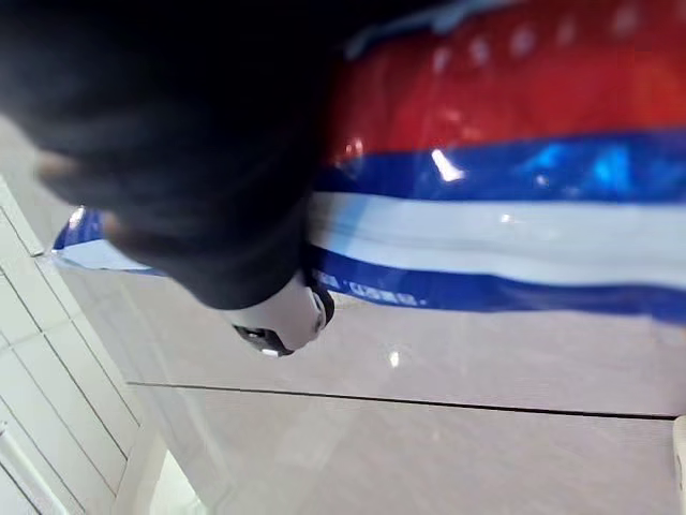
Operator: Straight-line distance, the point at 177,265 to the tube at 513,204? Report lengths in centimetres.
Robot: Approximately 6.4 cm.
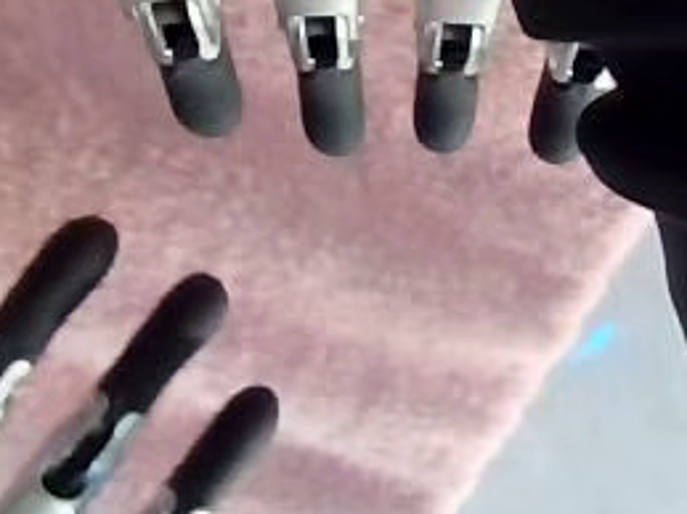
Operator: Straight-line distance, the point at 160,56 to the point at 616,91? Report lengths in centimetres.
Robot: Approximately 11.6 cm.
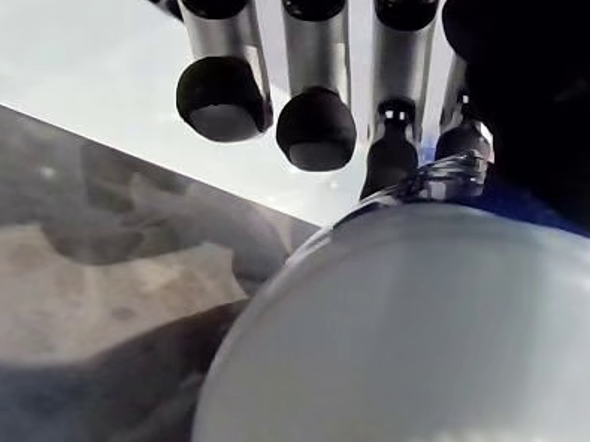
Operator: Straight-line distance, the white cap at 457,388 to the point at 329,244? Report lengths in centimetres.
Robot: Approximately 2.2 cm.
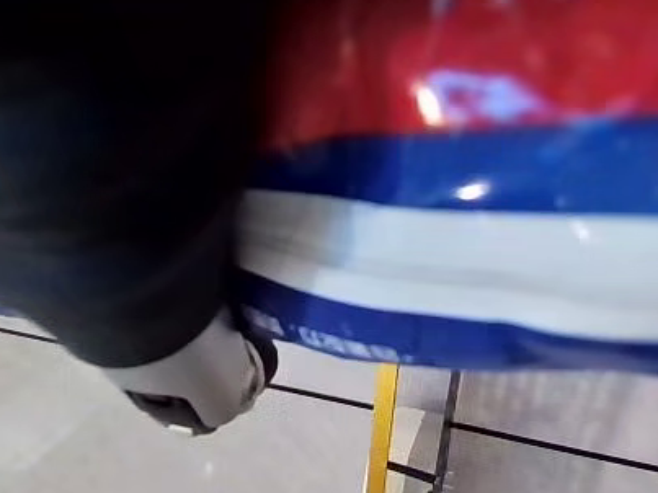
Operator: Straight-line distance, the point at 80,180 to the tube at 554,193? Report lengths in centimetres.
Robot: Approximately 5.2 cm.
